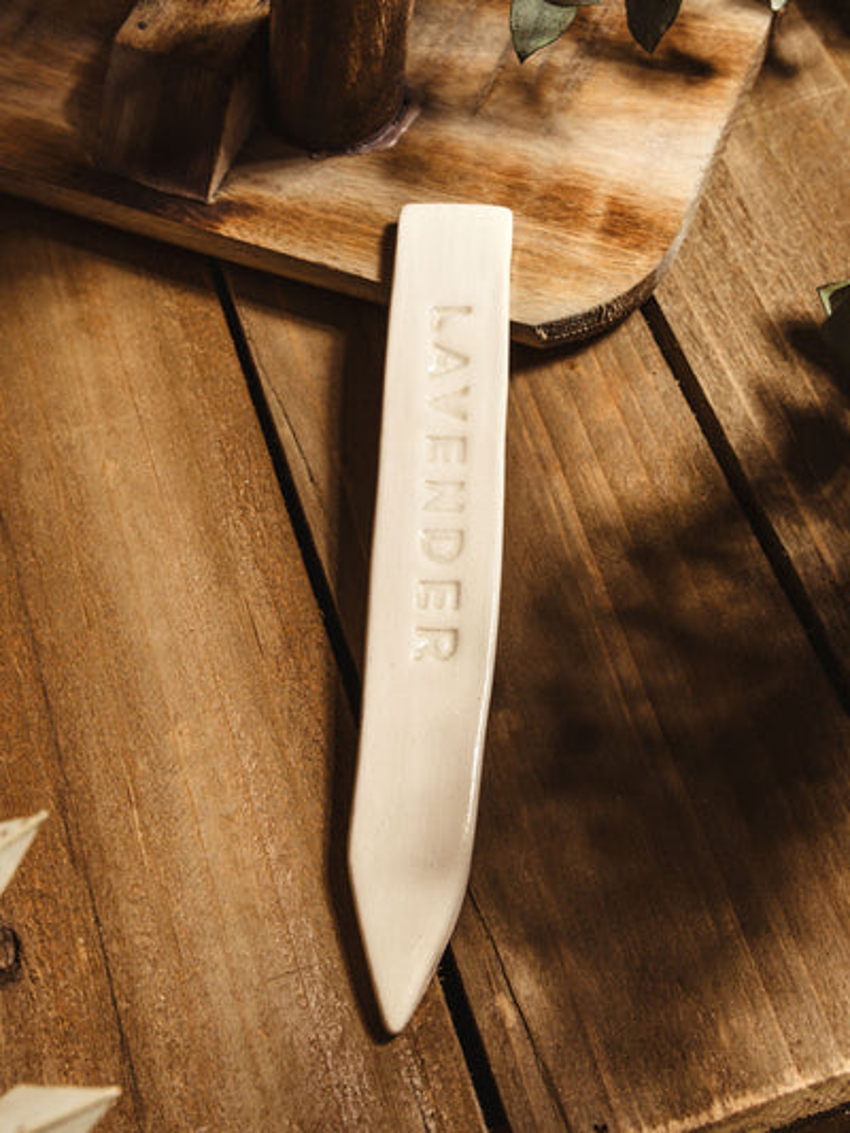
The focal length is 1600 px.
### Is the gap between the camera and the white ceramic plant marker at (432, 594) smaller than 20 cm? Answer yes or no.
no

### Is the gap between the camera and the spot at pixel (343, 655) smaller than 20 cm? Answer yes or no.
no

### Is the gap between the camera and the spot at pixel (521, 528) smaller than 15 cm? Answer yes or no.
no

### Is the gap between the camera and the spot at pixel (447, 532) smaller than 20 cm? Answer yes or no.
no

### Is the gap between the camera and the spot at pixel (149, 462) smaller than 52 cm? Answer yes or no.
yes

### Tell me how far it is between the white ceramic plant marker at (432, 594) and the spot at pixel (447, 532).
0.012 m

